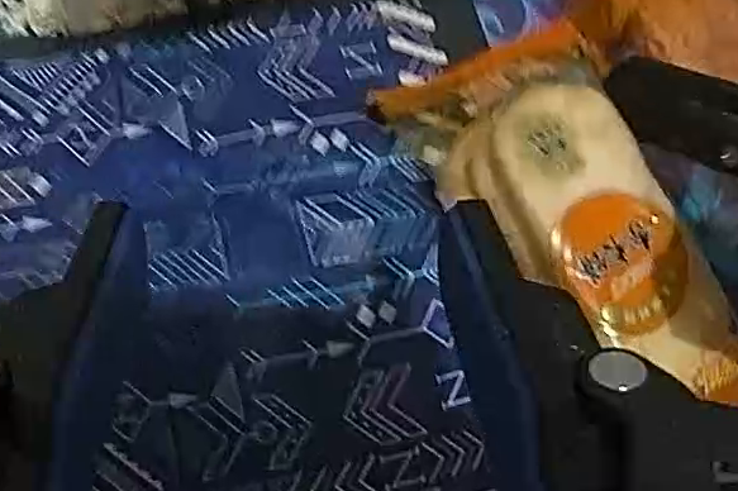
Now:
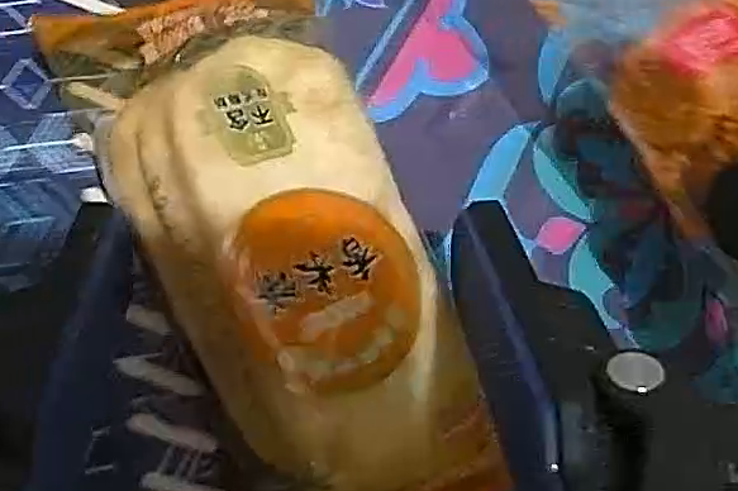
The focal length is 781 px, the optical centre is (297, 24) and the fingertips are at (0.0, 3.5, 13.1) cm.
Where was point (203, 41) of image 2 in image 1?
[509, 94]
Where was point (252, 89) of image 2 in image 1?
[550, 126]
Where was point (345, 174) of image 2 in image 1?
[623, 180]
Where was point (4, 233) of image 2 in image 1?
[380, 227]
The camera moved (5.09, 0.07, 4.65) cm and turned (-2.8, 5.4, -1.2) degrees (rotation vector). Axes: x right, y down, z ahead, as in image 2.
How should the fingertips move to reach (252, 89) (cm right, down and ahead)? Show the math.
Same point in image 1: (550, 126)
Lens distortion: too large to triangulate
Estimated depth: about 11.9 cm
Right of the camera = (x - centre x) * depth / focal length = (252 - 297) * 11.9 / 781 = -0.7 cm
Down from the camera = (y - centre y) * depth / focal length = (89 - 24) * 11.9 / 781 = 1.0 cm
Offset = (right, down, depth) - fingertips = (-0.7, 1.0, 11.9) - (0.0, 3.5, 13.1) = (-0.7, -2.5, -1.2) cm
Would closing now pinch that exact spot? no
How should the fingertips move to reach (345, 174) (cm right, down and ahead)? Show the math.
Same point in image 1: (623, 180)
Lens distortion: too large to triangulate
Estimated depth: about 11.3 cm
Right of the camera = (x - centre x) * depth / focal length = (345 - 297) * 11.3 / 781 = 0.7 cm
Down from the camera = (y - centre y) * depth / focal length = (174 - 24) * 11.3 / 781 = 2.2 cm
Offset = (right, down, depth) - fingertips = (0.7, 2.2, 11.3) - (0.0, 3.5, 13.1) = (0.7, -1.3, -1.8) cm
Would closing now pinch that exact spot? maybe
